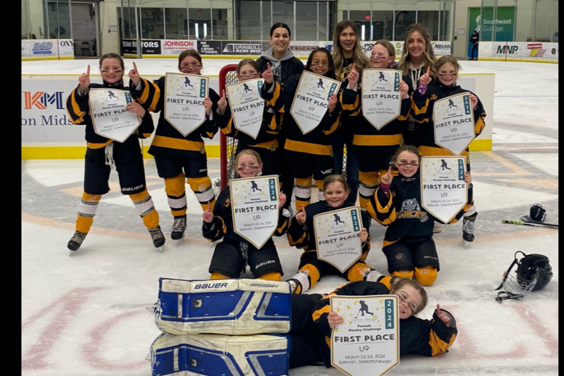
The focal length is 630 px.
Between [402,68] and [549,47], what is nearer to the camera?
[402,68]

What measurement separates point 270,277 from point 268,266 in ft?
0.21

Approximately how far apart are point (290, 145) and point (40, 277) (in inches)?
72.5

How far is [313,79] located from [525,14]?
22593mm

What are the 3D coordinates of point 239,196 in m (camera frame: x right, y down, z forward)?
(-0.24, 0.05, 3.54)

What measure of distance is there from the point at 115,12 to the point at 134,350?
82.0 ft

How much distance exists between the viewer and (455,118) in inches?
165

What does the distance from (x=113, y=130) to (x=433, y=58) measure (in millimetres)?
2213

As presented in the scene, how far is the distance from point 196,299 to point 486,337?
1.44 metres

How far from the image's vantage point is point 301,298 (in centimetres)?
290

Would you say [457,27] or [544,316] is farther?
[457,27]

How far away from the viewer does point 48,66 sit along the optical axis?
19.2 metres

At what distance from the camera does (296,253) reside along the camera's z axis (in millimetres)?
4418

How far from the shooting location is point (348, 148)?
179 inches

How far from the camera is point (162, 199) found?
5.89 metres

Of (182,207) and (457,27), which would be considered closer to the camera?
(182,207)

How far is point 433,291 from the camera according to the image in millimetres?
3647

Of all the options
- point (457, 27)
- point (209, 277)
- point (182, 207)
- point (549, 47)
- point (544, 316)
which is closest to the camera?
point (544, 316)

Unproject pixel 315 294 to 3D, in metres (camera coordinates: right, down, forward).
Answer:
(0.16, 0.50, 2.96)

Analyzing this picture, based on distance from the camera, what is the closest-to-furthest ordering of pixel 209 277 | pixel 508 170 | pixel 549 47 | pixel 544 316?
pixel 544 316, pixel 209 277, pixel 508 170, pixel 549 47

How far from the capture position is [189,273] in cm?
400

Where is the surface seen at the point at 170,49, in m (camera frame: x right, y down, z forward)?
(-4.41, -5.45, 24.84)

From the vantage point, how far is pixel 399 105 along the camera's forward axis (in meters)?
4.14
